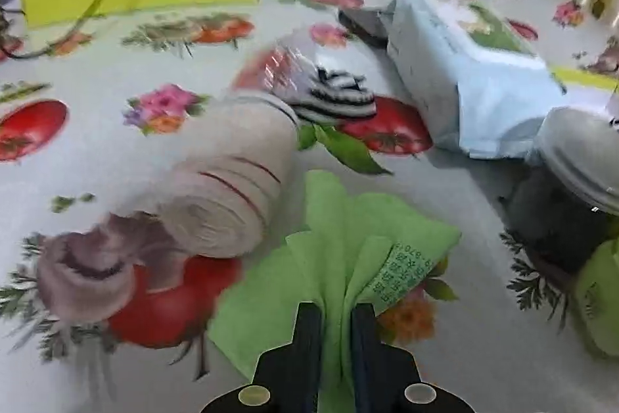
Width-wise, the white towel at column 221, row 194 comes in at 1.6 inches.
The z-distance from the camera to the green cloth at column 364, row 248 is 5.4 inches.
